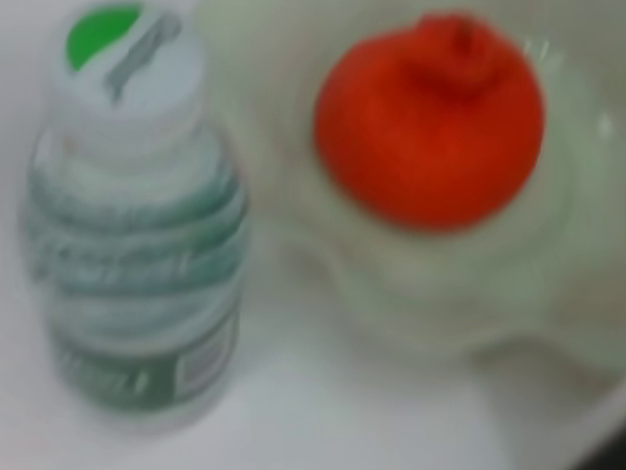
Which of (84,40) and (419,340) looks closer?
(84,40)

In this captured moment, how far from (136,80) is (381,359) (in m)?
0.19

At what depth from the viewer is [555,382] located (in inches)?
14.93

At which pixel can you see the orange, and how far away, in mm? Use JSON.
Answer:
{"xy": [432, 120], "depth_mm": 364}

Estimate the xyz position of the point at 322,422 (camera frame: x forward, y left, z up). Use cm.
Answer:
(36.3, -0.3, -6.3)

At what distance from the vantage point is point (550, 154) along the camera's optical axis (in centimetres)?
42.1

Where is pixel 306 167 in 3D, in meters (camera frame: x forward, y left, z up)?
(0.400, 0.002, 0.025)

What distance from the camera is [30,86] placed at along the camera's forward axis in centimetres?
41.2

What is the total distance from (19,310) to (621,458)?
205mm

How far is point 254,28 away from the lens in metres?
0.39

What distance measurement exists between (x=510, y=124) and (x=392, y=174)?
0.155ft

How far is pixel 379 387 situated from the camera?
371 millimetres

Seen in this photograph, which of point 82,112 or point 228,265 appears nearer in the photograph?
point 82,112

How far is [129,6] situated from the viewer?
0.22 meters

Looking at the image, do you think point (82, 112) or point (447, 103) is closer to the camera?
point (82, 112)

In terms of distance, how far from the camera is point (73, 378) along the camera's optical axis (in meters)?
0.32

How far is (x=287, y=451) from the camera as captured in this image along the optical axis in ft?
1.17

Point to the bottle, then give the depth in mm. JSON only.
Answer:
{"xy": [134, 260], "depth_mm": 249}

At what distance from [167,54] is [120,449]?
7.02 inches
